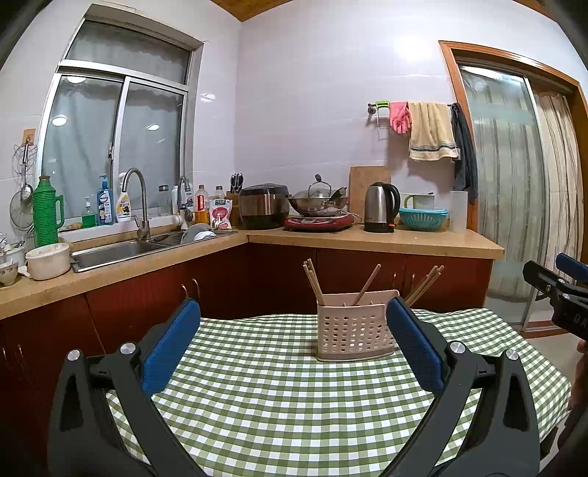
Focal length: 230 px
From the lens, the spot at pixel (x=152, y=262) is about 62.4 cm away.
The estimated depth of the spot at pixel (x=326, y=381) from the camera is 38.5 cm.
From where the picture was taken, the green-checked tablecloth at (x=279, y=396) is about 34.4 cm away.
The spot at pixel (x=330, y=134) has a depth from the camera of 137.1 cm.
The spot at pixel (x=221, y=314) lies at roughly 92.6 cm from the camera.
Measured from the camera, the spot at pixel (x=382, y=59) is 109.4 cm away.
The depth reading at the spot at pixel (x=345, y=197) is 114.5 cm.
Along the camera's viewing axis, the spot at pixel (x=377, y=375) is 38.1 cm out.
